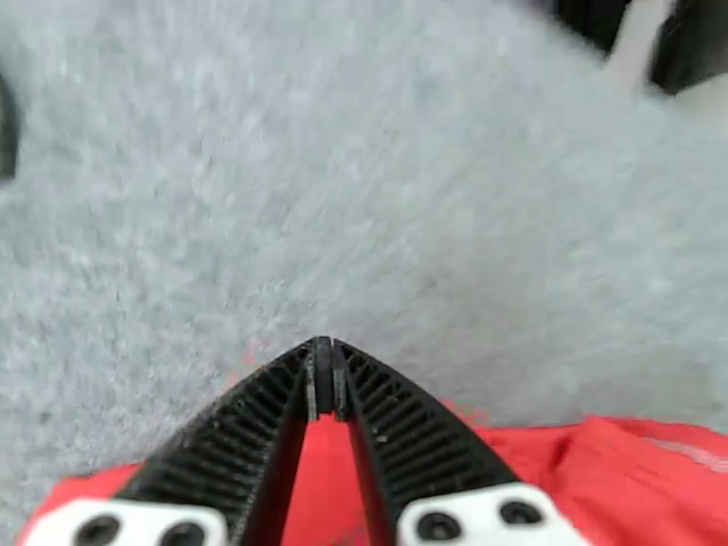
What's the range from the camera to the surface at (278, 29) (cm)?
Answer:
25.2 centimeters.
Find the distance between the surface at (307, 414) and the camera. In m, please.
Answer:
0.121 meters.
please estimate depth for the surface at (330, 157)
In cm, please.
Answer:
25.5 centimeters.
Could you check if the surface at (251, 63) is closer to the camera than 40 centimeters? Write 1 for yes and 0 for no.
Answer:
1
